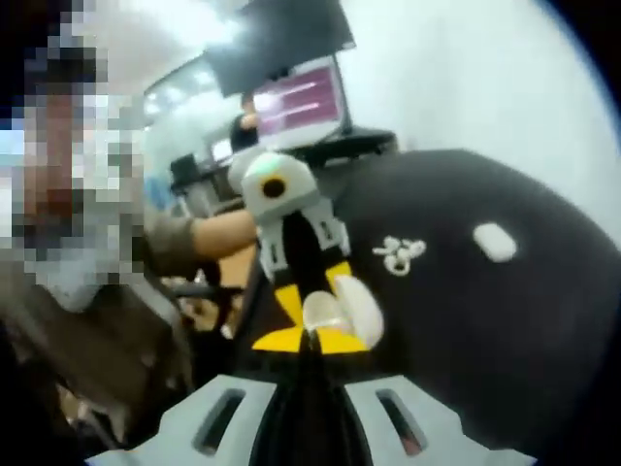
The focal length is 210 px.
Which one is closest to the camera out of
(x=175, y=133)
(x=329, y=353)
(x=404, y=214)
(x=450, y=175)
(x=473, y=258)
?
(x=329, y=353)

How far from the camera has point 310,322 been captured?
13.3cm

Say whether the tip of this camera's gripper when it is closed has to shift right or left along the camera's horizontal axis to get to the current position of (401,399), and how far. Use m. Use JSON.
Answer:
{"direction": "right", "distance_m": 0.017}

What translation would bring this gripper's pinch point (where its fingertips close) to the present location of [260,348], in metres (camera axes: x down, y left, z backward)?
(-0.004, 0.033, 0.048)

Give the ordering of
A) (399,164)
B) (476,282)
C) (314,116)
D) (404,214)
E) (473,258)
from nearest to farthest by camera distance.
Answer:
(476,282) < (473,258) < (404,214) < (399,164) < (314,116)

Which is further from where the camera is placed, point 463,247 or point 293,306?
point 463,247

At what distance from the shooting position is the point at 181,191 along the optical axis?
6.638 feet

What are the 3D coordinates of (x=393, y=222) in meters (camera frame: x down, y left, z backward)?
(-0.016, -0.118, -0.276)

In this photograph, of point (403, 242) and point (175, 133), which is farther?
point (175, 133)

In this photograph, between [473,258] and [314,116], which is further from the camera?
[314,116]

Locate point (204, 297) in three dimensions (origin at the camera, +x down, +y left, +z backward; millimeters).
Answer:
(160, 267, -452)

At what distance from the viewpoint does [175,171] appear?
6.023ft

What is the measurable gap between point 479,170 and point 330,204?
46.6 centimetres

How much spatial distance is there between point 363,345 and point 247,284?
189 millimetres

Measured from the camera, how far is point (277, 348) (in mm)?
81

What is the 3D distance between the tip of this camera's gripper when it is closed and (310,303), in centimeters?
2.4

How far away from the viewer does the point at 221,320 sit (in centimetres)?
50.3

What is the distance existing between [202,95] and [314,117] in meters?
2.277

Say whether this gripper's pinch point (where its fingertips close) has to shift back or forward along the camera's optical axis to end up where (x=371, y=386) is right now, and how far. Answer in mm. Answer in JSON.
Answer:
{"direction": "back", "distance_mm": 75}

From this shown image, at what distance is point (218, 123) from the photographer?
207.4 cm

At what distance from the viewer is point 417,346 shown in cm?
12.5

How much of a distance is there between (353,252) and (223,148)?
7.465ft

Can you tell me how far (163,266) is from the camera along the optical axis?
1.027ft

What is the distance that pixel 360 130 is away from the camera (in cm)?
139.2

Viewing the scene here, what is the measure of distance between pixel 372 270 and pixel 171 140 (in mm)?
2994

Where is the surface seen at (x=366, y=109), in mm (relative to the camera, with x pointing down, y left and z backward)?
(-1008, -453, -1397)

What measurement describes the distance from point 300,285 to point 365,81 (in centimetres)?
162.0
